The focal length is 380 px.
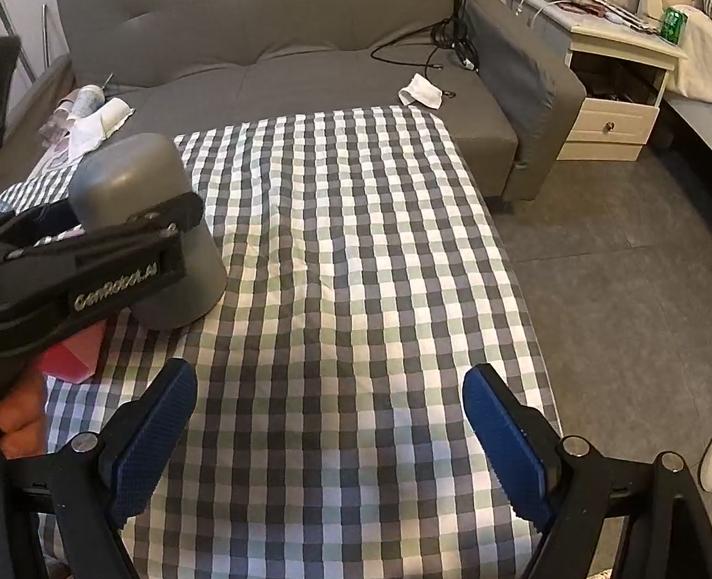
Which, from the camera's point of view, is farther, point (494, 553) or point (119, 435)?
point (494, 553)

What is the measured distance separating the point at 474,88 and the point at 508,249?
1.265 feet

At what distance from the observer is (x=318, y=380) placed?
205 mm

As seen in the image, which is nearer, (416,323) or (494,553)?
(494,553)

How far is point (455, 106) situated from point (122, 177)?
2.333 feet

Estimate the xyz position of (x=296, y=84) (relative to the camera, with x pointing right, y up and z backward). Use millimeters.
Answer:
(-133, 468, -782)

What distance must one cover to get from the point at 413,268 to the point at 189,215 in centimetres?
14.0

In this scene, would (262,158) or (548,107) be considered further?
(548,107)

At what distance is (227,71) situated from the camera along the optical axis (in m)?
0.864

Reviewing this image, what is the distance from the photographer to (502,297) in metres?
0.228

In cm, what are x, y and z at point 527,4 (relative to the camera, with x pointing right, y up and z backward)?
(51.5, 80.2, -79.3)

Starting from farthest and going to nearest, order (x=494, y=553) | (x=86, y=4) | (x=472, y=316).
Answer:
(x=86, y=4) > (x=472, y=316) > (x=494, y=553)

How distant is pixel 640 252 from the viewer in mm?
846

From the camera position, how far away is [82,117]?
754 millimetres

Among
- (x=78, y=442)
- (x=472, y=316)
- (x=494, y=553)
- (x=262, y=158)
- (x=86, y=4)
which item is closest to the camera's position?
(x=78, y=442)

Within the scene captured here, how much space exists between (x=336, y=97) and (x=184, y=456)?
29.41 inches

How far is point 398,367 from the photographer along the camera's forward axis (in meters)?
0.208

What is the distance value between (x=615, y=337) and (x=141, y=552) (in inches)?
36.12

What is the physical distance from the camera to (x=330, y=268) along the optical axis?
0.247 metres

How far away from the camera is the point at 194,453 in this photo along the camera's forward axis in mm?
183

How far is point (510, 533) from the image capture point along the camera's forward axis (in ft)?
0.505

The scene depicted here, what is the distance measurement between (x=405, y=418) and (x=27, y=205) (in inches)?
18.01

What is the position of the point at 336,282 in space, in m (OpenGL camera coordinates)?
(-0.013, 0.005, -0.242)
